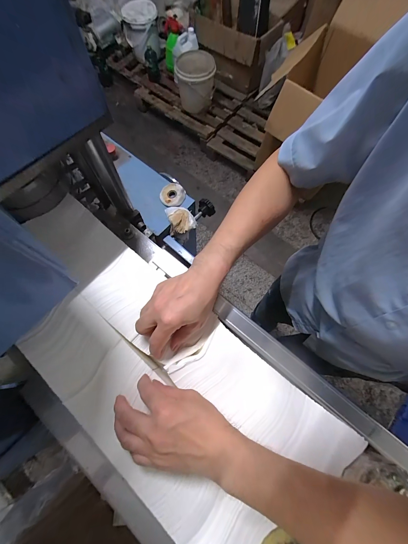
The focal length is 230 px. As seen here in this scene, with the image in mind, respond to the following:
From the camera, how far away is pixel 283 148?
0.328m

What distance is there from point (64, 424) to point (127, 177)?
0.629m

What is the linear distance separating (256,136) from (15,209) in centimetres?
153.9

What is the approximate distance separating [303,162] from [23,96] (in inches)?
16.31

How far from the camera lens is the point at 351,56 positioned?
45.98 inches

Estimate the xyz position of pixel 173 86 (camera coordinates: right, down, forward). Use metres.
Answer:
(-0.236, -1.437, 1.751)

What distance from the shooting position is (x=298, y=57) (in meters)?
1.072

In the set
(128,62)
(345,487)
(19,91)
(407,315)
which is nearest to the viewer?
(345,487)

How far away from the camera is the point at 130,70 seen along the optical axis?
2.019 m

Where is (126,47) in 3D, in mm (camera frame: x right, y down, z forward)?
(-690, -1991, 2013)

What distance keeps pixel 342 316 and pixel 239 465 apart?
0.844 ft

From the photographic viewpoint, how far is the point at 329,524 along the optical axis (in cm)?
19.3

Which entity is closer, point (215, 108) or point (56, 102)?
point (56, 102)

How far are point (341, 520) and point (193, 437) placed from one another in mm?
142

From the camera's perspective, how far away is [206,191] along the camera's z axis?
5.080ft

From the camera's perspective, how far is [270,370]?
13.39 inches

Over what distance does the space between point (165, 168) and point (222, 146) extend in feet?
1.485

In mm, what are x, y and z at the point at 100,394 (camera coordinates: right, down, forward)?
(-148, 176, 324)

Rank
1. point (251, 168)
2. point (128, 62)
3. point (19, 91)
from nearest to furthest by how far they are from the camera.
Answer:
point (19, 91)
point (251, 168)
point (128, 62)

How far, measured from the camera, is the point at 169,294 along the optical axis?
1.026 ft

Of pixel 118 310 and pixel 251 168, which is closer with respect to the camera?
pixel 118 310

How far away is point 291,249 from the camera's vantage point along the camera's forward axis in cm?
142.0

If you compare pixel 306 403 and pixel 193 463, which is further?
pixel 306 403
